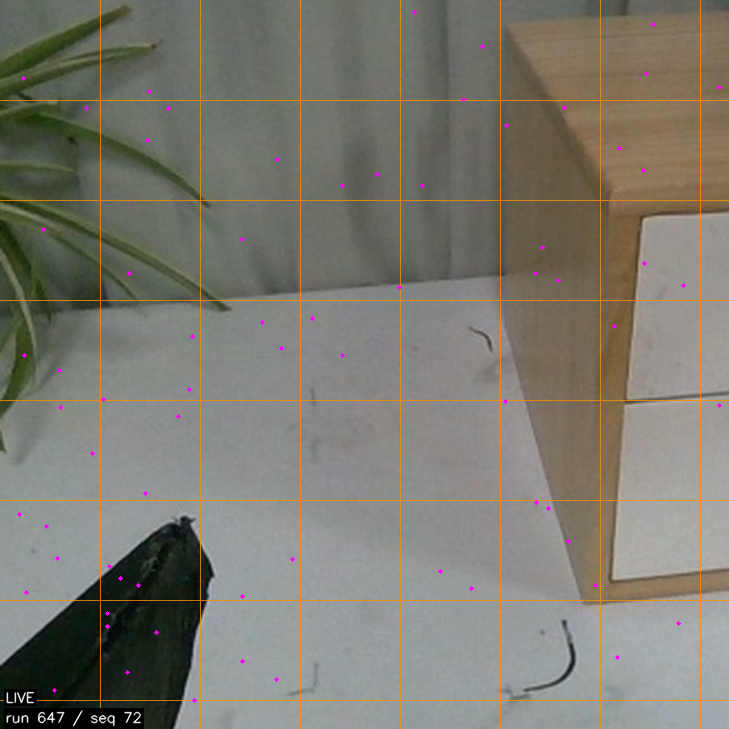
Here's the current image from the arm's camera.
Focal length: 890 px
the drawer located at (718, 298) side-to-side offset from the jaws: 9.0cm right.
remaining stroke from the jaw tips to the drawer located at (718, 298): 21.0cm.
